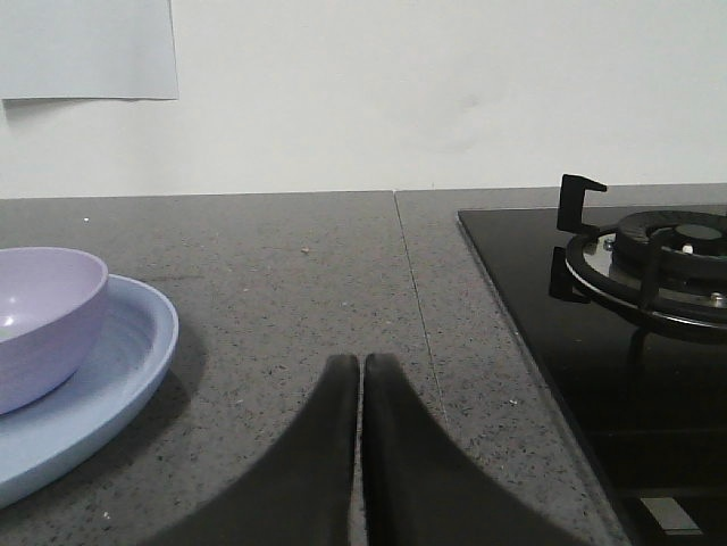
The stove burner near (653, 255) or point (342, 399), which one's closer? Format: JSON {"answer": "point (342, 399)"}
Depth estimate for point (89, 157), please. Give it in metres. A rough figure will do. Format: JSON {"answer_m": 0.67}
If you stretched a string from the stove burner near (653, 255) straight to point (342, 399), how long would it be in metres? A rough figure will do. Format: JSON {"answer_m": 0.34}
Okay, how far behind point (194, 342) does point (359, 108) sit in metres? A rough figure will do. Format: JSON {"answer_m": 0.29}
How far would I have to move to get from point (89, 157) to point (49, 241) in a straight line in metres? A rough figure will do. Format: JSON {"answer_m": 0.16}
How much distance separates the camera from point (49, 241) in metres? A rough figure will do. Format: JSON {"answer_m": 0.54}
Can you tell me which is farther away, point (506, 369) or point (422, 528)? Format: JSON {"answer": "point (506, 369)"}
